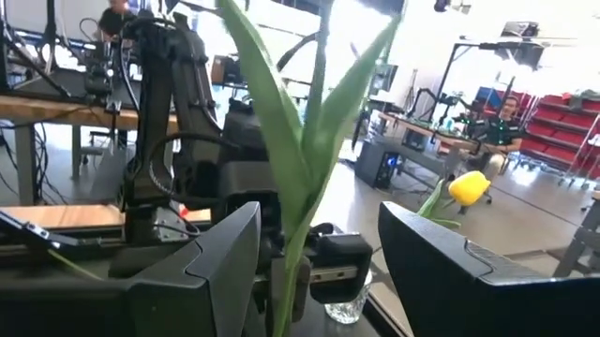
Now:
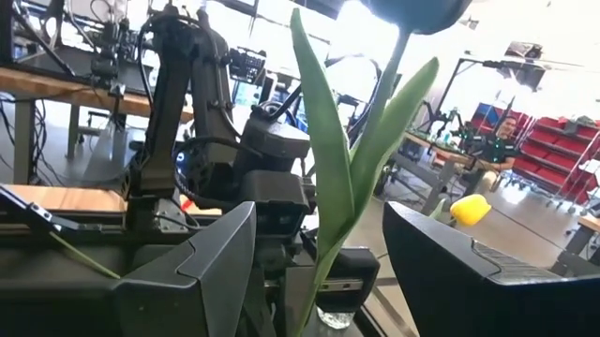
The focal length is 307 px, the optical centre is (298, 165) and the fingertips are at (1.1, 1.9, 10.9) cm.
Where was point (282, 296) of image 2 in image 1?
[269, 291]
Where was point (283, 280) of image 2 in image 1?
[270, 273]
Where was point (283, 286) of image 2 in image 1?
[270, 280]
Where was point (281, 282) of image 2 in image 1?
[269, 275]
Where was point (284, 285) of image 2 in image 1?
[270, 279]
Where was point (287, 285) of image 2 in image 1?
[273, 279]
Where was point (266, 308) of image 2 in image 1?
[255, 306]
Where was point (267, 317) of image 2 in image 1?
[256, 317]
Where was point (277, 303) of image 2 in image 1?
[267, 300]
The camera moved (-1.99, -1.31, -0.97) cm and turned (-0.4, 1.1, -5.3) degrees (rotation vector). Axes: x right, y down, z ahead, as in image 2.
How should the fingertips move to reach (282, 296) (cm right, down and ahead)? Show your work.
In image 1: (269, 291)
Lens distortion: small
Without the rotation = (269, 291) rotated by (0.4, -1.1, 5.3) degrees = (252, 285)
Disparity in x = 252 − 282 = -30 px
Pixels from centre = 252 − 298 = -46 px
Depth = (focal length × move right − pixels from centre × move ahead) / disparity = (307 × (-1.99) − (-46) × (-0.97)) / (-30) = (-610.93 − 44.62) / (-30) = -655.55 / (-30) = 21.9 cm
Right of the camera = (x − centre x) × depth / focal length = (282 − 298) × 21.9 / 307 = -1.1 cm
Down from the camera = (y − centre y) × depth / focal length = (296 − 165) × 21.9 / 307 = 9.3 cm
From the fingertips = (right, down, depth) − fingertips = (-1.1, 9.3, 21.9) − (1.1, 1.9, 10.9) = (-2.2, 7.4, 11.0) cm
Would closing now pinch that exact spot? no
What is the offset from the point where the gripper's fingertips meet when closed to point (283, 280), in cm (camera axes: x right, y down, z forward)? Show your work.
In image 1: (270, 273)
Lens distortion: small
Without the rotation = (270, 273) rotated by (0.4, -1.1, 5.3) degrees = (254, 268)
Disparity in x = 254 − 283 = -29 px
Pixels from centre = 254 − 298 = -44 px
Depth = (focal length × move right − pixels from centre × move ahead) / disparity = (307 × (-1.99) − (-44) × (-0.97)) / (-29) = (-610.93 − 42.68) / (-29) = -653.61 / (-29) = 22.5 cm
Right of the camera = (x − centre x) × depth / focal length = (283 − 298) × 22.5 / 307 = -1.1 cm
Down from the camera = (y − centre y) × depth / focal length = (280 − 165) × 22.5 / 307 = 8.4 cm
From the fingertips = (right, down, depth) − fingertips = (-1.1, 8.4, 22.5) − (1.1, 1.9, 10.9) = (-2.2, 6.5, 11.6) cm
Would closing now pinch that exact spot? no
